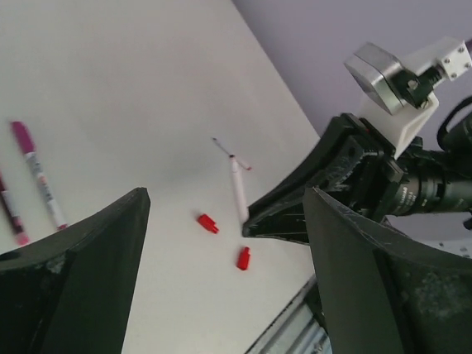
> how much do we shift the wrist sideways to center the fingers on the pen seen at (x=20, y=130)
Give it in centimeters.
23.7 cm left or so.
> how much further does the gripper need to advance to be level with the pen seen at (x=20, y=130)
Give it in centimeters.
Around 17.8 cm to go.
